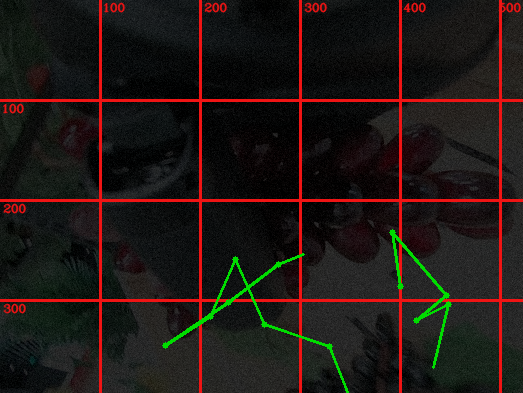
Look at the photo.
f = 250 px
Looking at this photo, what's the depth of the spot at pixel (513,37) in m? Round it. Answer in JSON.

{"value_m": 0.12}

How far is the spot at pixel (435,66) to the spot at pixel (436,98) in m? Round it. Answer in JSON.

{"value_m": 0.21}

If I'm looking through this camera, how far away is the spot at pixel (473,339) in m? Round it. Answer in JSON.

{"value_m": 0.18}

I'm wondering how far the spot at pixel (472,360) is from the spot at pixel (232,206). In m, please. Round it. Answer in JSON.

{"value_m": 0.24}

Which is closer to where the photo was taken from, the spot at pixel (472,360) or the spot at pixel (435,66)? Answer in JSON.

{"value": "spot at pixel (435,66)"}

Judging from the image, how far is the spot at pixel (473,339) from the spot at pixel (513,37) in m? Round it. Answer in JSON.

{"value_m": 0.20}

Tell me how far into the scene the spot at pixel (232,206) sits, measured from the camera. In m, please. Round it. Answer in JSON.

{"value_m": 0.06}

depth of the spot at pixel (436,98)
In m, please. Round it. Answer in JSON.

{"value_m": 0.21}

